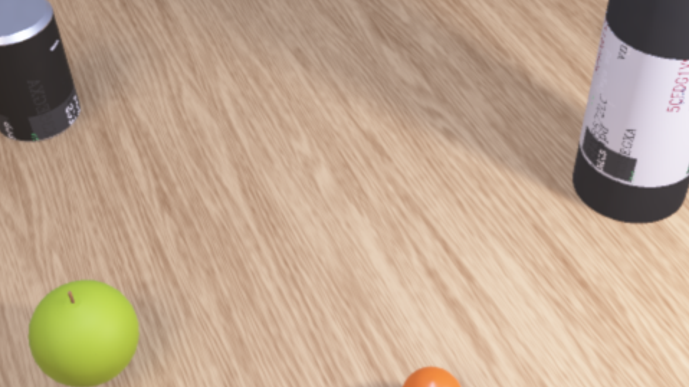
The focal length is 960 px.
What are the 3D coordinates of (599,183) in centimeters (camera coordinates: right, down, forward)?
(19.2, -0.7, 73.0)

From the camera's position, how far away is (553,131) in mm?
816

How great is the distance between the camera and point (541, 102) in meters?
0.843

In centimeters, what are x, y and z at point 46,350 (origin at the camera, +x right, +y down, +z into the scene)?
(-19.0, 10.0, 60.3)

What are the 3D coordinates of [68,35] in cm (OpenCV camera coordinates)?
(-27.0, -15.5, 93.3)

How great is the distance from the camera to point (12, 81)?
0.770 metres

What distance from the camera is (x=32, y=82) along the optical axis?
77.7 cm

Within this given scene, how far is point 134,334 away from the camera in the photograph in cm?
62.8

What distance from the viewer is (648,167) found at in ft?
2.288

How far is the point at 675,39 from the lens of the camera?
0.619 meters

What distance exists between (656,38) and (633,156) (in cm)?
10.1

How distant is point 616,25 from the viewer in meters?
0.646

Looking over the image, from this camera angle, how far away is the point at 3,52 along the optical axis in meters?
0.750
